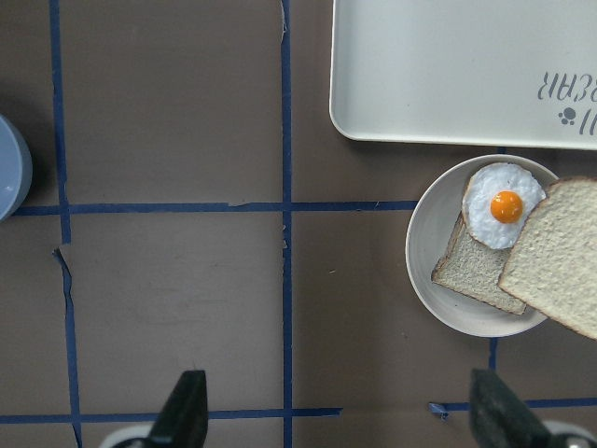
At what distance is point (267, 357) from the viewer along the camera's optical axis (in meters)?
0.515

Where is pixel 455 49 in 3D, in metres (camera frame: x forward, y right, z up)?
(0.457, 0.157, 0.185)

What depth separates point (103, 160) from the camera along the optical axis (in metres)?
0.464

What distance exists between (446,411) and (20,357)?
511mm

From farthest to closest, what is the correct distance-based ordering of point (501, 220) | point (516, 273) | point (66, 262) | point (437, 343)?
point (437, 343), point (66, 262), point (501, 220), point (516, 273)

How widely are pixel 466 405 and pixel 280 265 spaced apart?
0.963 feet

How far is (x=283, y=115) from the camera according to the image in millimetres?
463

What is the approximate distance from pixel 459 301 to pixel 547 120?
0.222 meters

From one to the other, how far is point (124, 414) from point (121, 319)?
0.399ft

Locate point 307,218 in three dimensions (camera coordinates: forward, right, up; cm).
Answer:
(48.6, 0.1, 0.7)

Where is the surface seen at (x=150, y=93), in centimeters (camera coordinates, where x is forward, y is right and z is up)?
(45.4, -16.3, 13.7)

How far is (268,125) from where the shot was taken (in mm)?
465

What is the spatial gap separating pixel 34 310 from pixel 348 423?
1.287 ft

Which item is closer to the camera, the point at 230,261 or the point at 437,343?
the point at 230,261

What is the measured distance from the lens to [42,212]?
471 millimetres

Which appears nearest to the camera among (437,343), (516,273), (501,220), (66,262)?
(516,273)

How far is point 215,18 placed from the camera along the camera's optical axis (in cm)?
44.3

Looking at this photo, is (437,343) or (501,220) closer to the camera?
(501,220)

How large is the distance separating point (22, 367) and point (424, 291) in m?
0.472

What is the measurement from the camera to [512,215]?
0.446 metres

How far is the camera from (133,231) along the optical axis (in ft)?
1.573

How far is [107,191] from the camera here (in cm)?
47.0

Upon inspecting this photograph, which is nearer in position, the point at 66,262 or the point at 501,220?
the point at 501,220
